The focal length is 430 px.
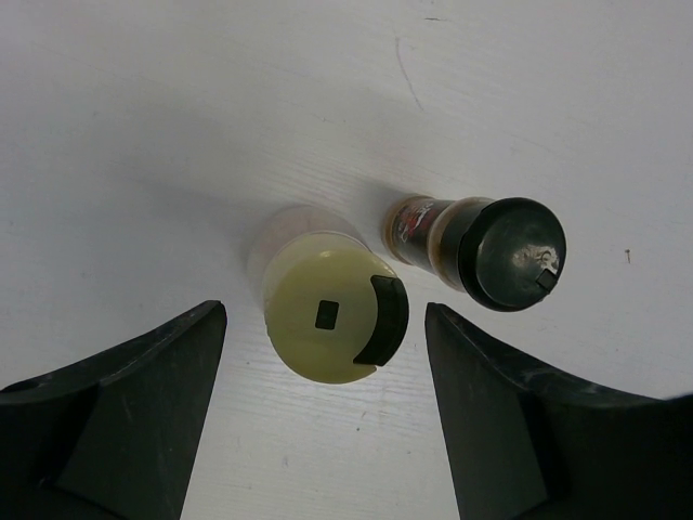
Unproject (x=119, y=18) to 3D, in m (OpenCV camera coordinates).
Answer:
(-0.107, -0.120, 0.206)

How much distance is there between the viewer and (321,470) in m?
0.265

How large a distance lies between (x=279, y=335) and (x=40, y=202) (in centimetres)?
16.2

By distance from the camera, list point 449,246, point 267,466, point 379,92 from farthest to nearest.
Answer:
1. point 267,466
2. point 379,92
3. point 449,246

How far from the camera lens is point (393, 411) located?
10.55 inches

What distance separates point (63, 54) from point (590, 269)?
0.326 meters

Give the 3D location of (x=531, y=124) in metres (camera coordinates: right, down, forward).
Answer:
(0.116, -0.084, 0.254)

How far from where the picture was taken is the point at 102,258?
0.730ft

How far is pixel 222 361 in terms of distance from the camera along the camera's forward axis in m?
0.243

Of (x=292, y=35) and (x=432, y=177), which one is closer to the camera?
(x=292, y=35)

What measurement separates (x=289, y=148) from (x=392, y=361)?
0.140 m

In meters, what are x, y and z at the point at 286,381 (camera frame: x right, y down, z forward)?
(-0.031, 0.070, 0.252)

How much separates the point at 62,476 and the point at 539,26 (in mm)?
296

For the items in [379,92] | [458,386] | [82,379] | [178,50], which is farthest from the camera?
[379,92]

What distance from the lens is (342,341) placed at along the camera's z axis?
13.9cm

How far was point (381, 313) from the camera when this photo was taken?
14.0 centimetres

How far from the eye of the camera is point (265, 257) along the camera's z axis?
231 mm

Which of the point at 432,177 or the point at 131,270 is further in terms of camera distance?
the point at 432,177

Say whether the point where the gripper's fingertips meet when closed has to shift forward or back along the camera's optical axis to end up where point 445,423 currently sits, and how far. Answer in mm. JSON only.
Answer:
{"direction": "back", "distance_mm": 27}

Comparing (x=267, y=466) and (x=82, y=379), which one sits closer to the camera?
(x=82, y=379)

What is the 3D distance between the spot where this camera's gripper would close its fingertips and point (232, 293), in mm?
104

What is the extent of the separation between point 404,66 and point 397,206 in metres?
0.077

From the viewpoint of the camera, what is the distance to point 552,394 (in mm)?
69

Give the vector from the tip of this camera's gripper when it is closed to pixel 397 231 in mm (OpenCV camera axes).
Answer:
(37, -34, 74)

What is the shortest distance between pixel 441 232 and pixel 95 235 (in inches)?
6.90

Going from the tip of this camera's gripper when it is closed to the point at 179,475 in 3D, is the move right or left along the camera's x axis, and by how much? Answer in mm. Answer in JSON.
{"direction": "left", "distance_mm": 36}

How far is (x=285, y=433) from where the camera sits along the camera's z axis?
10.12 inches
